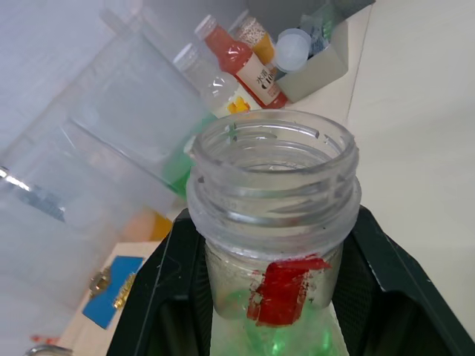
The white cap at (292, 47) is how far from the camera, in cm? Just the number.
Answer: 43.4
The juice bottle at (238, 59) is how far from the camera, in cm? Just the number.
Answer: 49.6
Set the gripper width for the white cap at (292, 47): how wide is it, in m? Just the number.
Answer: 0.050
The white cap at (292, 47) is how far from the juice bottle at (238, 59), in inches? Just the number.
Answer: 4.0
